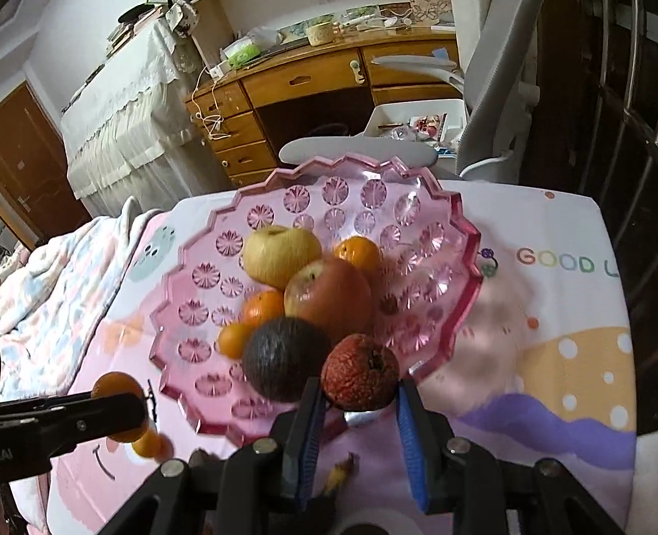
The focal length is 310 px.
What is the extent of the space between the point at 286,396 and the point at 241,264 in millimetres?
178

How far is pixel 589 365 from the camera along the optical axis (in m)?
0.166

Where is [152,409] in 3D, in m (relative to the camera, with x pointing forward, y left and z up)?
(0.269, 0.195, -0.144)

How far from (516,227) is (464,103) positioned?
575mm

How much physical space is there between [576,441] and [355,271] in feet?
0.684

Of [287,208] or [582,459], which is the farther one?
[287,208]

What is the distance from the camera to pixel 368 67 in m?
0.879

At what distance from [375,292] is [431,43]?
2.952ft

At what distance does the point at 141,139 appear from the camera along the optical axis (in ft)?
4.190

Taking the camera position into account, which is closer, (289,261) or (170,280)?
(289,261)

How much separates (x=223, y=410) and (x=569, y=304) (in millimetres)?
283

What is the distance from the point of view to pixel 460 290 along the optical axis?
0.562 ft

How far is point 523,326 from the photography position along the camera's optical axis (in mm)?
207

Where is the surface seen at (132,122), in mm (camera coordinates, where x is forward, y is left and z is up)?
(1236, 1020, 774)

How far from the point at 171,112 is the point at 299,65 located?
0.702 m

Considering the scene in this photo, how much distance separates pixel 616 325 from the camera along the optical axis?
17.3cm

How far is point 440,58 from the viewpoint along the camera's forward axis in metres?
0.698

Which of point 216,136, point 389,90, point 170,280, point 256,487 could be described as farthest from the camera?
point 216,136

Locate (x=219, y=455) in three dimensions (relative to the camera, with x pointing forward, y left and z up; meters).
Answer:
(0.218, 0.098, -0.155)

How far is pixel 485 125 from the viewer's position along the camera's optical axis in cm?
37.6

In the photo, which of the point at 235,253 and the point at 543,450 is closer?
the point at 543,450

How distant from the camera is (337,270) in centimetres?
22.2

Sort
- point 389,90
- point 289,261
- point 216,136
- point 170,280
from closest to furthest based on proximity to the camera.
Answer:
point 289,261
point 170,280
point 389,90
point 216,136
